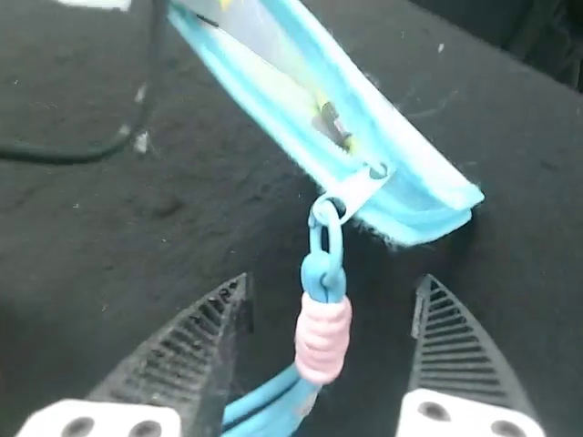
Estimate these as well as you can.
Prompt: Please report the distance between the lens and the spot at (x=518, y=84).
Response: about 38.5cm

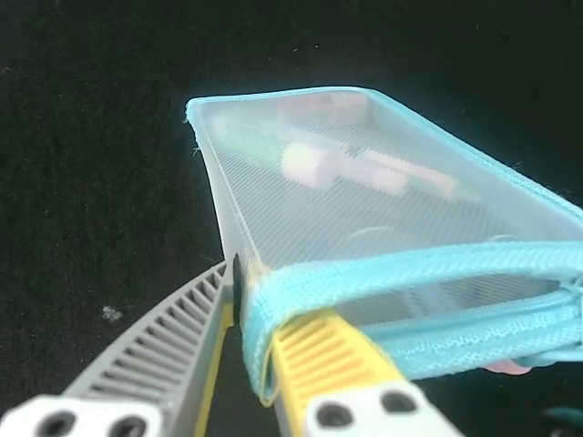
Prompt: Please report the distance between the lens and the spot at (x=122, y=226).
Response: about 28.7cm

